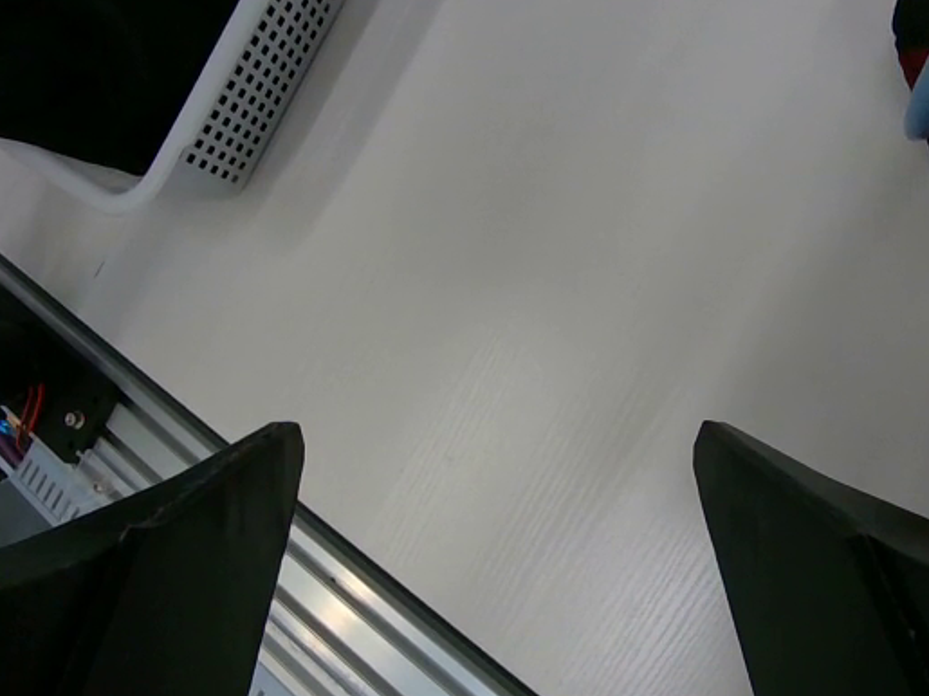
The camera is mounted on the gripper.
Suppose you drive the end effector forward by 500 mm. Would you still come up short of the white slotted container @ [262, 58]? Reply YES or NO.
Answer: NO
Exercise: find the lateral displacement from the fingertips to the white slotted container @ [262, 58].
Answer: 150 mm left
